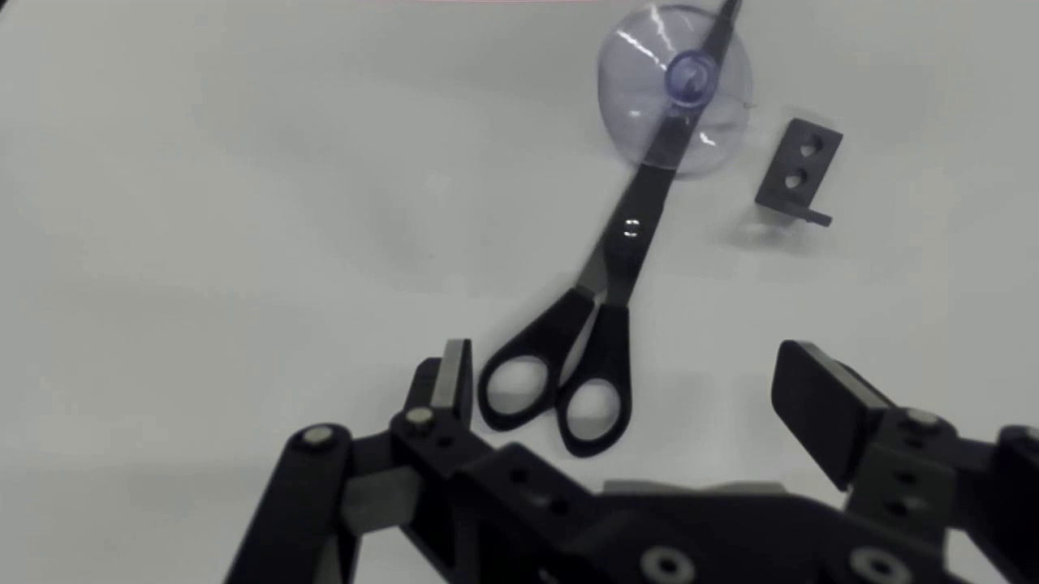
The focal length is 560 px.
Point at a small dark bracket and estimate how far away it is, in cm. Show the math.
Location: (799, 166)
Edge pixels: (790, 215), (822, 126)
Span in the image = sqrt((822 - 790)^2 + (215 - 126)^2) = 95 px
Physical span ≈ 2.8 cm
Depth = focal length * physical span / span in the image = 560 * 2.8 / 95 = 16.5 cm
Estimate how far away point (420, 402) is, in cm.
12.1
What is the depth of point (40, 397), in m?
0.179
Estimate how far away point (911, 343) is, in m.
0.187
